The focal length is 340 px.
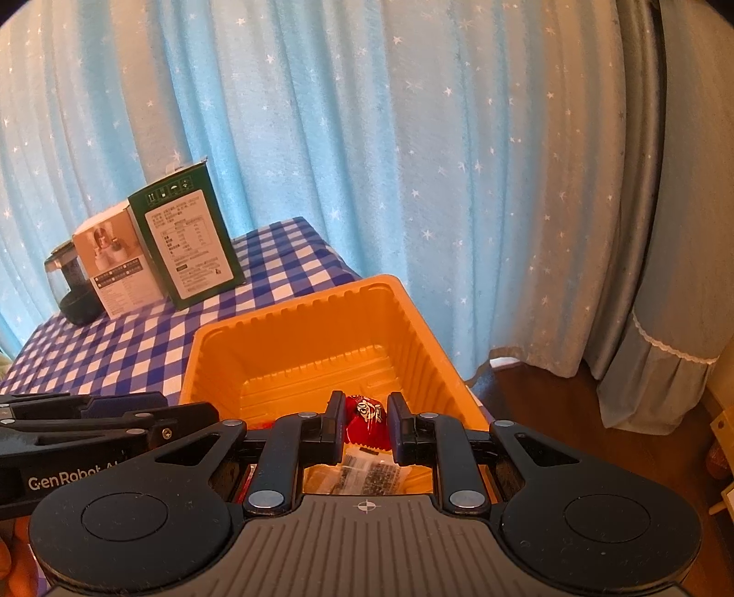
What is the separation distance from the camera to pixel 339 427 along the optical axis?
0.10 meters

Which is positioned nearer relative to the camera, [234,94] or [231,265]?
[231,265]

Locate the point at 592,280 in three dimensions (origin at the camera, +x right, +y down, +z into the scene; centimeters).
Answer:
(71.5, -11.9, 91.1)

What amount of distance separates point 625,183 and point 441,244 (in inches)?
23.87

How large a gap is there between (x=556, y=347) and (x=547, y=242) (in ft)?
1.37

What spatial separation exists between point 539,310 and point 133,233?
1.20m

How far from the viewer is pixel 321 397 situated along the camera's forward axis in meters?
0.33

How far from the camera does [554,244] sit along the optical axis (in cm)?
94.6

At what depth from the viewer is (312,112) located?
687mm

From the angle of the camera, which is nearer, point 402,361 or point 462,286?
point 402,361

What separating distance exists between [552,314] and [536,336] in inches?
4.64

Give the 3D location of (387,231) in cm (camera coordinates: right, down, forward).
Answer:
(5.6, -22.0, 85.8)

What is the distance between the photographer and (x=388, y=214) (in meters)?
0.83

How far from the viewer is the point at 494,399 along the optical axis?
1.19 meters

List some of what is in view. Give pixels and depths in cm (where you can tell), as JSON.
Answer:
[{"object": "floor", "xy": [542, 405], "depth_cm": 112.7}, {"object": "clear printed packet", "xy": [367, 473]}, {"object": "small red wrapped candy", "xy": [367, 419], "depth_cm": 12.6}, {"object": "dark jar", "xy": [73, 290], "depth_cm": 53.3}]

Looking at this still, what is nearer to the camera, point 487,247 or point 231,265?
point 231,265

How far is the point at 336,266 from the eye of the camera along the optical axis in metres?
0.52

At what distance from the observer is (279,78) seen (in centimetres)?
57.8
